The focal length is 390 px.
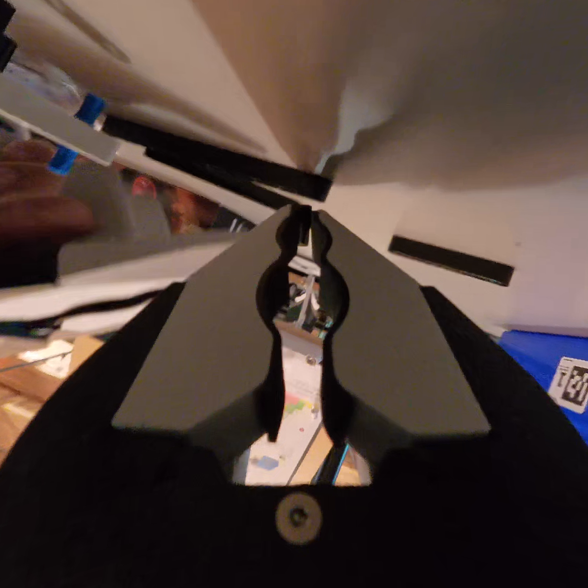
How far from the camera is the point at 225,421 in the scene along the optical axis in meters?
0.069

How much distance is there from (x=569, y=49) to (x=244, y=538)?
0.249ft

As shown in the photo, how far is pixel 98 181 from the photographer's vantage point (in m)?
0.150

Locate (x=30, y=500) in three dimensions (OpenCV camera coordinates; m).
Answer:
(-0.037, 0.029, 0.060)

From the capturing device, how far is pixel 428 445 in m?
0.065

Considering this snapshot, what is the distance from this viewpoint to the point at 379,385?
0.242 ft

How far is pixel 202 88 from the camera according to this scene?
106mm

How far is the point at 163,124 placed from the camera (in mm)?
156

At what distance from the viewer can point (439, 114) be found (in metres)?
0.073

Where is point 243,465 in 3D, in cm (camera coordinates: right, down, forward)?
(-6.5, 21.7, 53.5)

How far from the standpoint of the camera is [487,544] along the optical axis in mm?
51

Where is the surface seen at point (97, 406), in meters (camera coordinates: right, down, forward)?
(-0.034, 0.019, 0.071)

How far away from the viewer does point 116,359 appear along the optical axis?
7.9 cm
